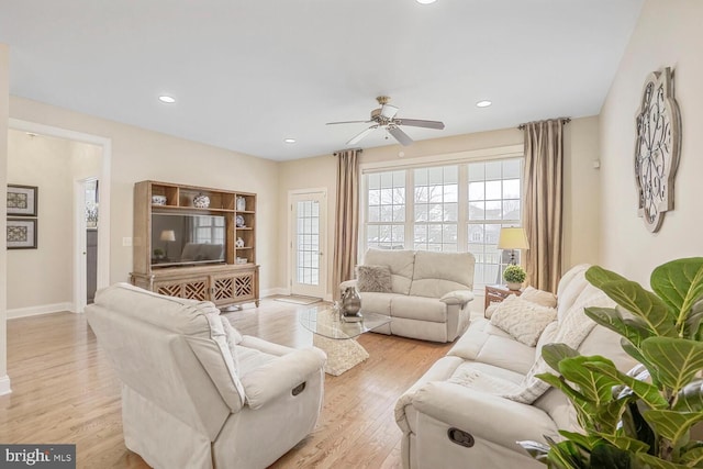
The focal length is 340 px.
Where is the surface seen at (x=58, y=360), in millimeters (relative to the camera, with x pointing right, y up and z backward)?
(-2829, -1221, -3279)

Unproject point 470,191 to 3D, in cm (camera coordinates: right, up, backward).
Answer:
(178, 64, -507)

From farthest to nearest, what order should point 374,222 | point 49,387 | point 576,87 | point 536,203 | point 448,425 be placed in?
point 374,222
point 536,203
point 576,87
point 49,387
point 448,425

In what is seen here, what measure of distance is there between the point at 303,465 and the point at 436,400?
0.92 meters

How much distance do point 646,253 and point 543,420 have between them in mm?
1518

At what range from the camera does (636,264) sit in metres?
2.38

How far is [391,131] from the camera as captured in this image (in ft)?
12.1

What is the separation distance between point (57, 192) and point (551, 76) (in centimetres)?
688

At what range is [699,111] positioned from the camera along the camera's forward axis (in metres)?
1.43

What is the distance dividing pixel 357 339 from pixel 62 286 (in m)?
4.78

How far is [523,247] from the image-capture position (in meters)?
4.01

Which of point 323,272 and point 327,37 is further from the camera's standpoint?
point 323,272

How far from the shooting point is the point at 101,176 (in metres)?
4.45

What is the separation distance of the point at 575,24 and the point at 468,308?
3.11 metres

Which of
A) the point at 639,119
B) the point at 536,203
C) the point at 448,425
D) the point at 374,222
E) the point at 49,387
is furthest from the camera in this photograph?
the point at 374,222

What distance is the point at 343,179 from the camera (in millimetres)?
6012

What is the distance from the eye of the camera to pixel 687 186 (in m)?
1.54

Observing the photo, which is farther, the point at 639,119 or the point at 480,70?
the point at 480,70

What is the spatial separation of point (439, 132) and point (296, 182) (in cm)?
306

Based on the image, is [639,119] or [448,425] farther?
[639,119]

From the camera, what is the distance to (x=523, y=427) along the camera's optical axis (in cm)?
130

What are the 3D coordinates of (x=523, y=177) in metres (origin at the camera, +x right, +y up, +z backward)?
(2.33, 0.77, -4.60)

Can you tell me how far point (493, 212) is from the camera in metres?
4.91
